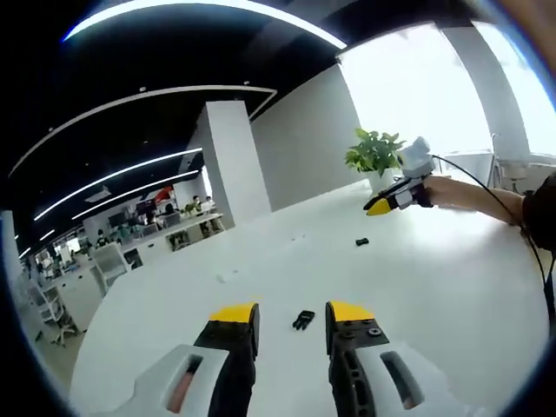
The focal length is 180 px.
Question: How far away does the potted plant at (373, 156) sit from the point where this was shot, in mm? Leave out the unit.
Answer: 866

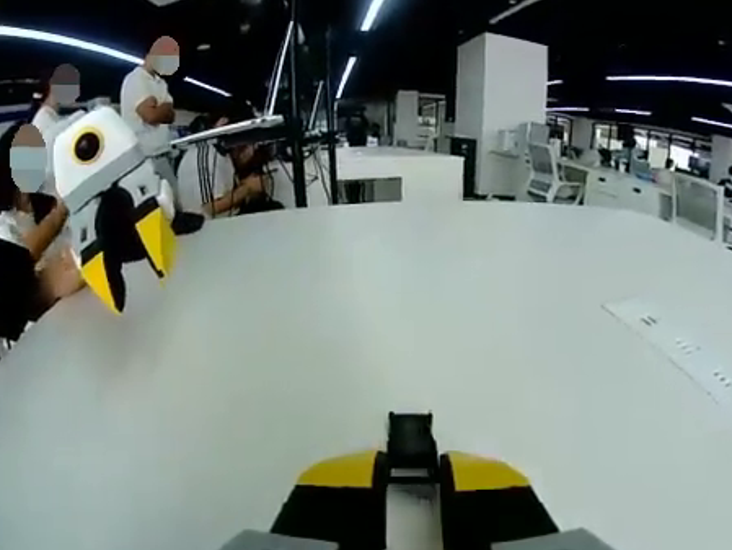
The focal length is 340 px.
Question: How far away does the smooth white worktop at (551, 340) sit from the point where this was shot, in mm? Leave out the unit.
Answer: 203

